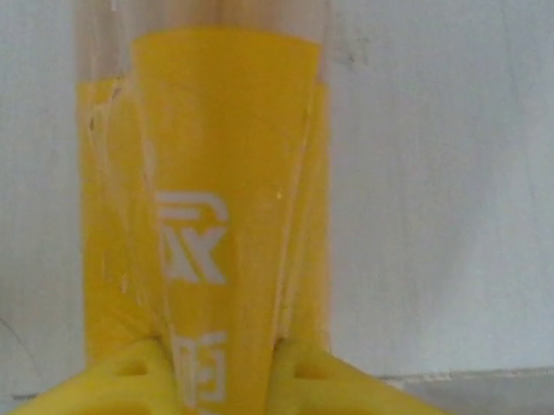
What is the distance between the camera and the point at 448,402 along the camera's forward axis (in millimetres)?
224

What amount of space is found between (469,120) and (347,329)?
2.68 inches

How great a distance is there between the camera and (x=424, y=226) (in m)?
0.162

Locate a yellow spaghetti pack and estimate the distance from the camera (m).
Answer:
(221,154), 0.066 m

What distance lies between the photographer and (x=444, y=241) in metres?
0.163

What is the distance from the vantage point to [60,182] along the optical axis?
14.6cm

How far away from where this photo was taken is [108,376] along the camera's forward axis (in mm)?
78

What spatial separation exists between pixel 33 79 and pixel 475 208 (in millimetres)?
124

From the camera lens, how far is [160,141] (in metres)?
0.068

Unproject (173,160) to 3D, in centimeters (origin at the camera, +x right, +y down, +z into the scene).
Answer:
(-1.2, -0.5, 6.7)

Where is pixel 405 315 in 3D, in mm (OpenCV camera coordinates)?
(33, 28, 158)

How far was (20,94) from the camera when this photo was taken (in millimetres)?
147

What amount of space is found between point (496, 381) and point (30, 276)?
17.1 cm

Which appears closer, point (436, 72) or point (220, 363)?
point (220, 363)

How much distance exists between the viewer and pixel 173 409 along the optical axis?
0.070m

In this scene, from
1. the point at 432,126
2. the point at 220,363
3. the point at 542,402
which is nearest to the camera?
the point at 220,363

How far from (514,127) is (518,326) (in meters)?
0.054

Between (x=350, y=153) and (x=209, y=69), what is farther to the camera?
(x=350, y=153)
